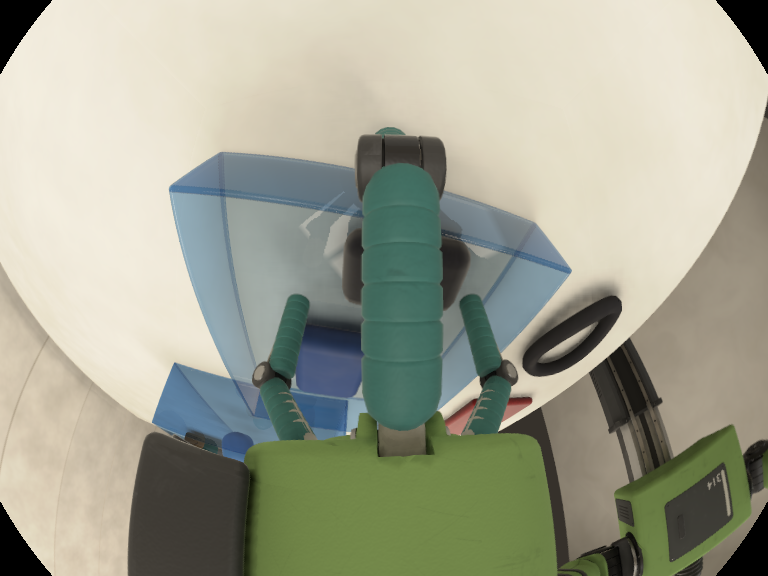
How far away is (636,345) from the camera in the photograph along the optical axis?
1.28m

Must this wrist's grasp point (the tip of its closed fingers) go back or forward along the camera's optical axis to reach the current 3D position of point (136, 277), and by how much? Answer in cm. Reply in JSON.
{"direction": "forward", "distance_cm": 3.1}

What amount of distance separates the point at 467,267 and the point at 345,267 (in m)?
0.06

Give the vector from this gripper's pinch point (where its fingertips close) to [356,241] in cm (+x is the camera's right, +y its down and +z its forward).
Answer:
(-1.4, -0.8, -0.6)

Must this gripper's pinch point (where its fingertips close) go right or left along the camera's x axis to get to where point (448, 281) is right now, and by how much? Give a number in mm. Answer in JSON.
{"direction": "right", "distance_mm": 33}

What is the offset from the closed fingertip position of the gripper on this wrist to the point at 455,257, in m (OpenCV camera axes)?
(0.035, -0.002, -0.002)

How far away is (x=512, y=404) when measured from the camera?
12.36 inches

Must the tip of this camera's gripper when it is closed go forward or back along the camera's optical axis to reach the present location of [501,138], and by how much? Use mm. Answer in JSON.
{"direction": "back", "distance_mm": 26}

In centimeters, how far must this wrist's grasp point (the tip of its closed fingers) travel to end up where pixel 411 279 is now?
9.2

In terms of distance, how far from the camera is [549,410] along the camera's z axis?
6.581 feet

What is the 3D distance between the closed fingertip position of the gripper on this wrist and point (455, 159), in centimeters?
6.1

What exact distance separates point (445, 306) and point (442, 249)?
0.125 ft

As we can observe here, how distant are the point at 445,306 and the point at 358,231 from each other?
2.58 inches

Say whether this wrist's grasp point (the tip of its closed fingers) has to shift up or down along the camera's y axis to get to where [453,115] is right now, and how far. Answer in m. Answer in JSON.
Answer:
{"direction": "up", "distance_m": 0.064}

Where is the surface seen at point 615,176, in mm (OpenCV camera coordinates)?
(143, -69, 109)

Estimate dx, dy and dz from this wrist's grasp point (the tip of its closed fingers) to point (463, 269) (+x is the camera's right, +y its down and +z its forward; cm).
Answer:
(4.0, 0.4, 0.1)

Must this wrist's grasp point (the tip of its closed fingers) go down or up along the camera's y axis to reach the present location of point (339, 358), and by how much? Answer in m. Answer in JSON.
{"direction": "down", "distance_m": 0.064}

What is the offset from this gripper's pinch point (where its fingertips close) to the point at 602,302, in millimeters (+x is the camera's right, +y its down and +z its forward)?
(178, 26, 35)

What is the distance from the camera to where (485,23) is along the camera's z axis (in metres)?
0.07

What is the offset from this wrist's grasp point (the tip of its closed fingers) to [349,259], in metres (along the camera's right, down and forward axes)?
(-0.018, 0.000, -0.002)
